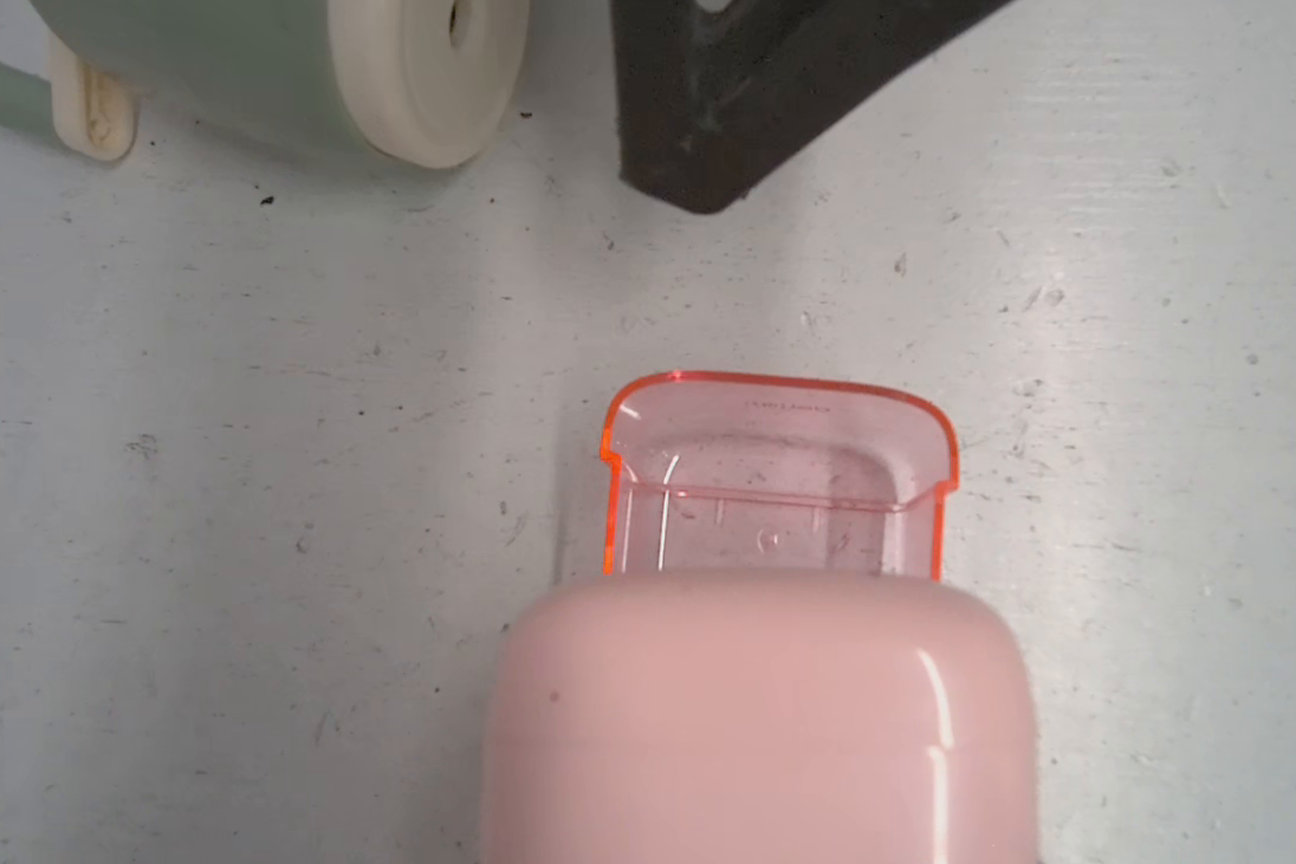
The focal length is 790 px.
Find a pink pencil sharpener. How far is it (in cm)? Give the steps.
Pixel: (760, 801)
Edges: (480, 824), (1037, 824)
Span in pixels = 1037 - 480 = 557 px
Actual span: about 5.2 cm
Depth = focal length * actual span / span in pixels = 790 * 5.2 / 557 = 7.4 cm
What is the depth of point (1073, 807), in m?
0.144
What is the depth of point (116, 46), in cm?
13.4
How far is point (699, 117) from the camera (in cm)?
10.8
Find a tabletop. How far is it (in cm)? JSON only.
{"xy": [127, 517], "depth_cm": 15.8}
